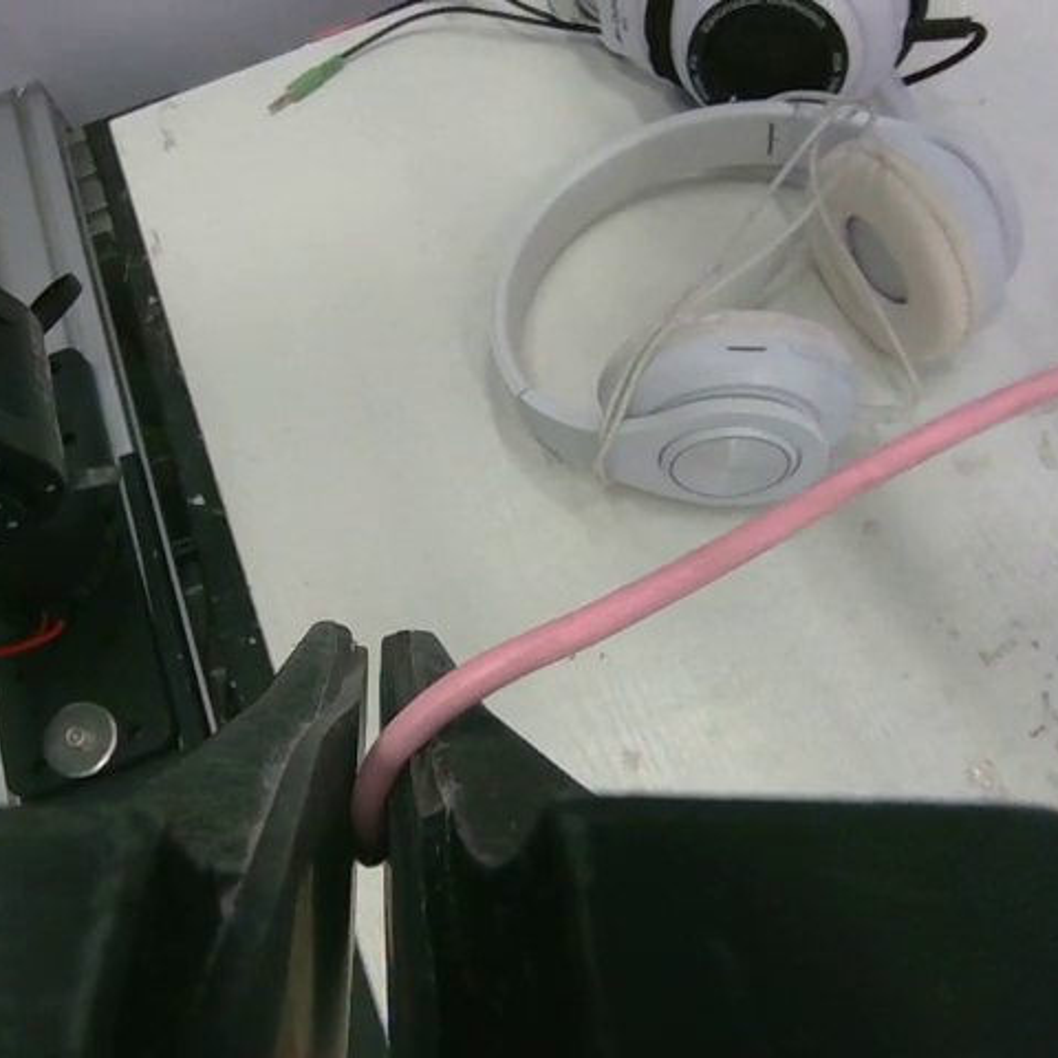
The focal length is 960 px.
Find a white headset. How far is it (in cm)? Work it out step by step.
Position in the image: (743, 49)
Edges: (613, 51), (904, 51)
Size in pixels = 904 − 613 = 291 px
Physical size ≈ 13.0 cm
Distance = focal length × physical size / size in pixels = 960 × 13.0 / 291 = 42.9 cm
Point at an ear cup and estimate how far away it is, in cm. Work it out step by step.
Position in the image: (913, 247)
Edges: (853, 142), (966, 342)
Size in pixels = √((966 − 853)² + (342 − 142)²) = 230 px
Physical size ≈ 8.6 cm
Distance = focal length × physical size / size in pixels = 960 × 8.6 / 230 = 35.9 cm
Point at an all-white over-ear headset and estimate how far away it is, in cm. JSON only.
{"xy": [743, 402], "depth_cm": 32.1}
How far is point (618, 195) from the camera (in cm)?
44.4
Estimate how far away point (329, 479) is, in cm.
41.7
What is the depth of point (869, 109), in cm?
39.1
